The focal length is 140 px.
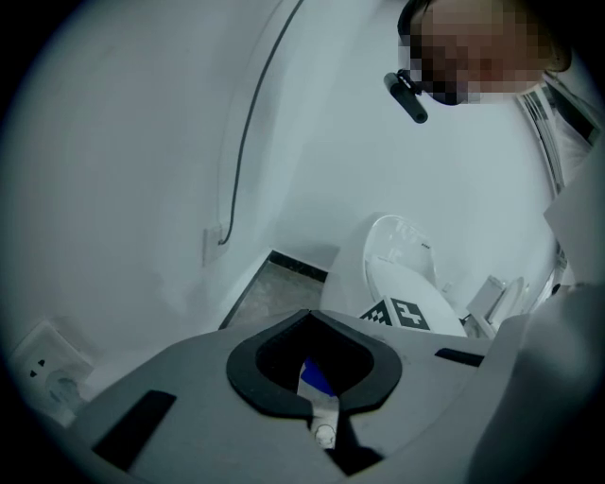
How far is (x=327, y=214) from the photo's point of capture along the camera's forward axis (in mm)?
865

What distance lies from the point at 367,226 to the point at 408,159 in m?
0.602

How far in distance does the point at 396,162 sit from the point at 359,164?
0.234 meters

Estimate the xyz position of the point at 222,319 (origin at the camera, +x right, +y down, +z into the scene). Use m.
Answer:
(-0.297, 0.282, 0.436)

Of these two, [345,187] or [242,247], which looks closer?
[242,247]

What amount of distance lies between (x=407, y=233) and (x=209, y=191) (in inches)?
27.23

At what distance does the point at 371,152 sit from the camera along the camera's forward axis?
0.702m

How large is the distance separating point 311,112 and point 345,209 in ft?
1.973

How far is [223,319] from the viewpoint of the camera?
441 millimetres

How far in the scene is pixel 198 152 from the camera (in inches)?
6.45

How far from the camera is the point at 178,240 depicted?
19.0 centimetres

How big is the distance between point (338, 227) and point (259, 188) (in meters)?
0.574

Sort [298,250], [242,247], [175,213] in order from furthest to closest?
[298,250], [242,247], [175,213]

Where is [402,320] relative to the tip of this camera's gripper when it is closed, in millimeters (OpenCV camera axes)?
(109, 43, 29)

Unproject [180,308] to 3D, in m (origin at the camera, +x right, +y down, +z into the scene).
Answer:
(-0.260, 0.142, 0.225)

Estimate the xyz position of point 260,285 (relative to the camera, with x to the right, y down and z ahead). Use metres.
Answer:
(-0.256, 0.260, 0.782)

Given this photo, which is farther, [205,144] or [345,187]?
[345,187]

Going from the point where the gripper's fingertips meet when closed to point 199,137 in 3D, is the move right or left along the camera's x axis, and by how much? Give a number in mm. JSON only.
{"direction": "left", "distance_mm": 161}

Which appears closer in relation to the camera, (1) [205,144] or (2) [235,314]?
(1) [205,144]

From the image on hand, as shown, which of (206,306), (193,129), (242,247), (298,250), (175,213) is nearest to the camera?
(193,129)

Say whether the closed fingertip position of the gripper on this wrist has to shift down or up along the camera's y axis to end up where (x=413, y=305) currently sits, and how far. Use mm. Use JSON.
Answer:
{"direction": "down", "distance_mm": 43}

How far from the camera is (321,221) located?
2.910ft

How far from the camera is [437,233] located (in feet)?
2.675

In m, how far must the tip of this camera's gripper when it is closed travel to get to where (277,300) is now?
0.708

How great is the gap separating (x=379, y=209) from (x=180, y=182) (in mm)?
927

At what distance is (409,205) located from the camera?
30.76 inches

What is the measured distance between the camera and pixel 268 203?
617 millimetres
